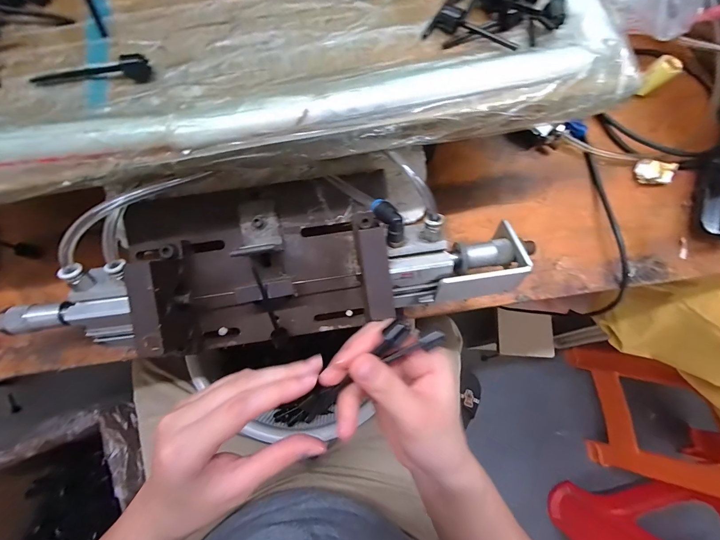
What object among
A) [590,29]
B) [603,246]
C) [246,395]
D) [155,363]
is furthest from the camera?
[155,363]

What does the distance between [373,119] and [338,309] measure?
0.17 metres

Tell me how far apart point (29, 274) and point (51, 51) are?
0.23 m

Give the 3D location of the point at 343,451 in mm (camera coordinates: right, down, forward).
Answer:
(-25, 267, 474)

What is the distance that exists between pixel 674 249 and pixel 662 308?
0.642ft

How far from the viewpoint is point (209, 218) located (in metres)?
0.30

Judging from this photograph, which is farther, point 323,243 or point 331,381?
point 323,243

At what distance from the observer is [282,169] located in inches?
12.17

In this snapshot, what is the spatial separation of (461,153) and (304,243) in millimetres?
220

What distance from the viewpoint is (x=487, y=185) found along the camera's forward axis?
0.37 m

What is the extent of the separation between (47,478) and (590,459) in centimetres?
135.1

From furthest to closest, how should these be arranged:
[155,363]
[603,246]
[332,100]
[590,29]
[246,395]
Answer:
[155,363]
[603,246]
[590,29]
[332,100]
[246,395]

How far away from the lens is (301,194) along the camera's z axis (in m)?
0.30

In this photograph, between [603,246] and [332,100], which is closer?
[332,100]

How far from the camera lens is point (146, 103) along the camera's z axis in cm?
22.5

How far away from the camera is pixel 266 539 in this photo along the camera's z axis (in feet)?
1.07

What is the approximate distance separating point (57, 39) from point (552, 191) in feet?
1.57

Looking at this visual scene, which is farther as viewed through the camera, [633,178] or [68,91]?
[633,178]

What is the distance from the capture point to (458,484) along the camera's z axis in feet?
0.72

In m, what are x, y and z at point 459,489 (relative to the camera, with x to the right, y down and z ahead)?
(0.068, 0.150, 0.222)

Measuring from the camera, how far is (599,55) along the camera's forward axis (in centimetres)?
23.7

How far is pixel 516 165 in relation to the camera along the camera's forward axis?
0.38 m

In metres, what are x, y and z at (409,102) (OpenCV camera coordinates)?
(0.035, -0.120, 0.229)
